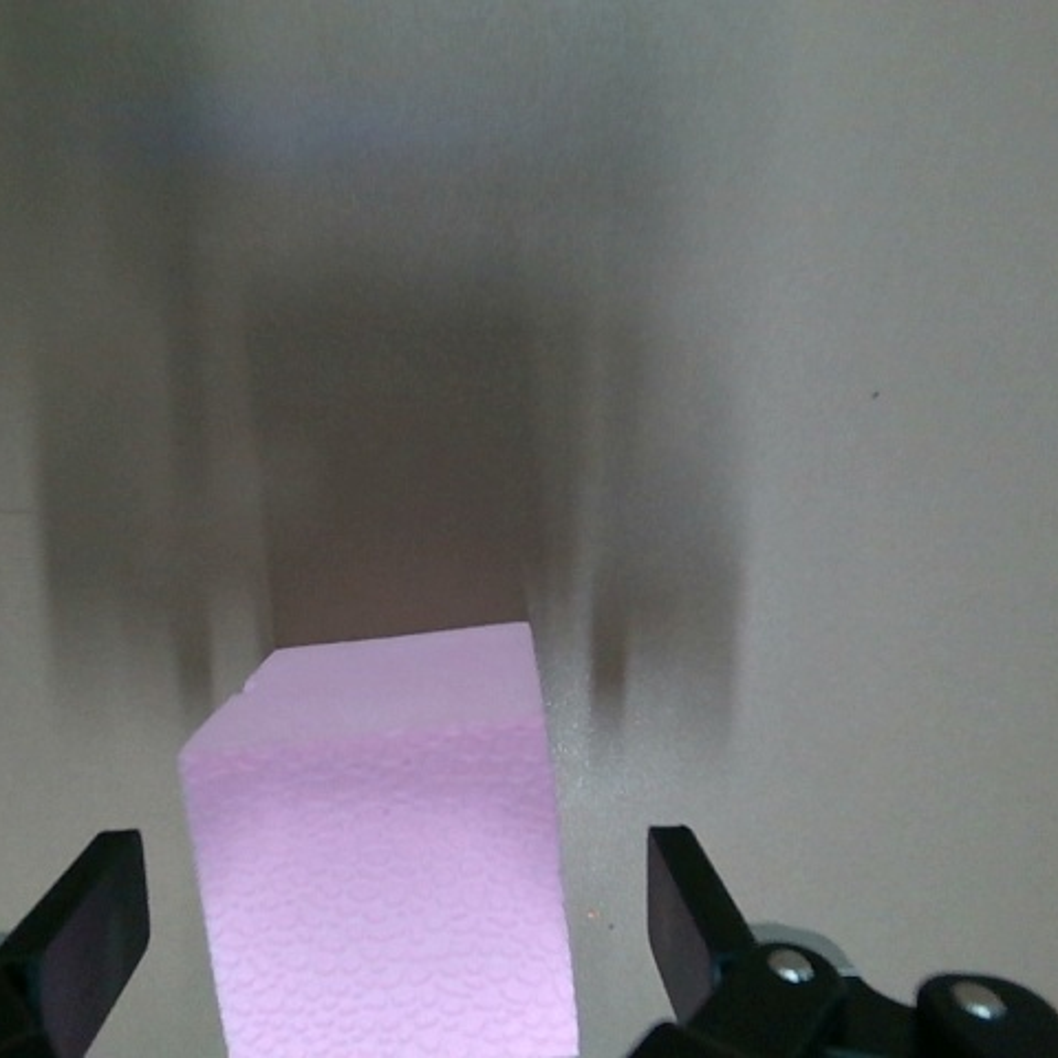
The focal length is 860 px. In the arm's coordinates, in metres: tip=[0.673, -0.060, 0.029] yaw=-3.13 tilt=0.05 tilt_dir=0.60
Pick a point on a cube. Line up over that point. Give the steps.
Cube: at (382, 851)
Where the gripper would land: (398, 842)
Error right in the image ≈ 0.000 m
Error up in the image ≈ 0.013 m
Image right, in the arm's axes = (cos(yaw), sin(yaw)) = (cos(-3.13), sin(-3.13)) = (-1.000, -0.012)
Image up, in the arm's axes = (-sin(yaw), cos(yaw)) = (0.012, -1.000)
Move = error right * image right + error up * image up = 0.000 * (-1.000, -0.012) + 0.013 * (0.012, -1.000) = (0.000, -0.013) m
Target = tip + move = (0.673, -0.060) + (0.000, -0.013) = (0.673, -0.073) m
Distance to move = sqrt(0.000^2 + (-0.013)^2) = 0.013 m
Lined up before moving (within 0.02 m)? 0.013 < 0.02, so yes
